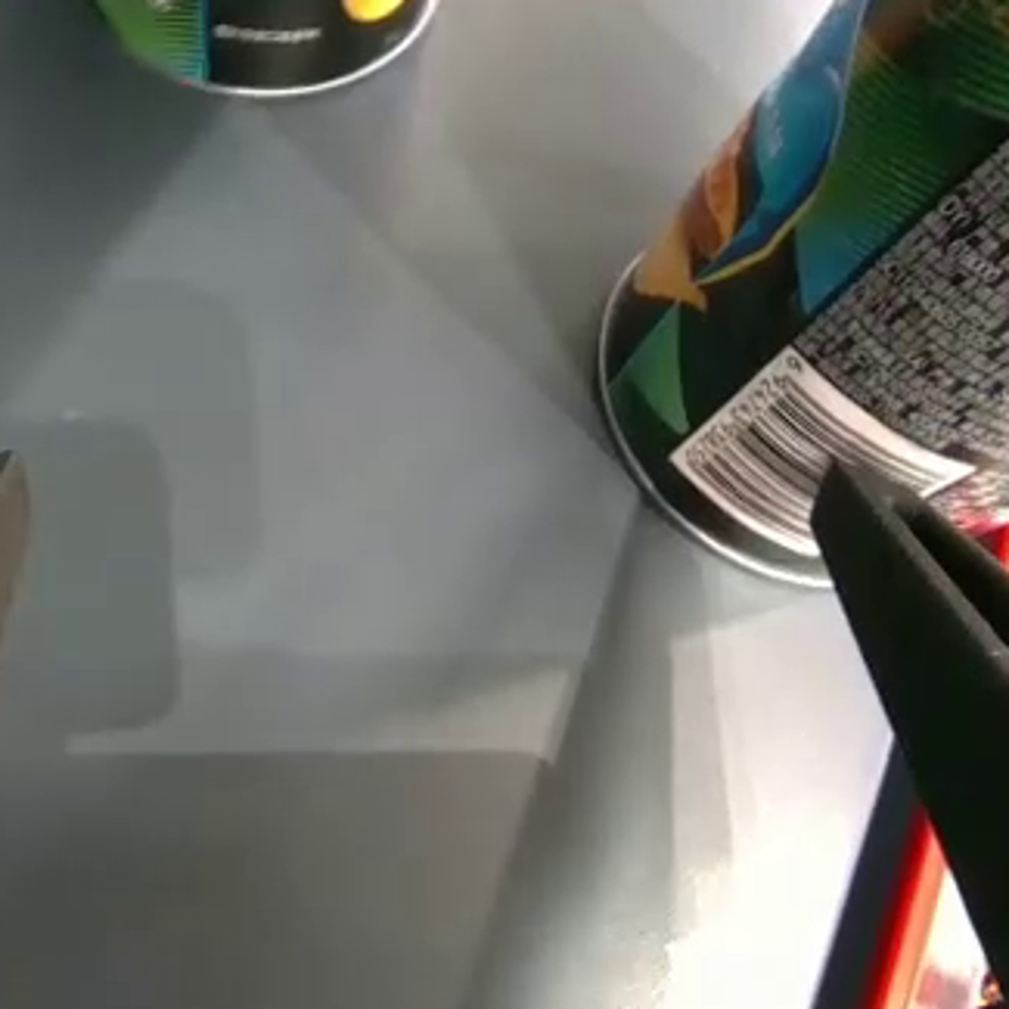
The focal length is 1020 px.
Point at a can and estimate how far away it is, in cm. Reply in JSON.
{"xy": [268, 29], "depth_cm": 15.7}
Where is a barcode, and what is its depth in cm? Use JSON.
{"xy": [793, 423], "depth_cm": 12.3}
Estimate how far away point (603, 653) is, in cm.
14.7
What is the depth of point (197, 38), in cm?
16.1
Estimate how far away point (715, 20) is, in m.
0.19
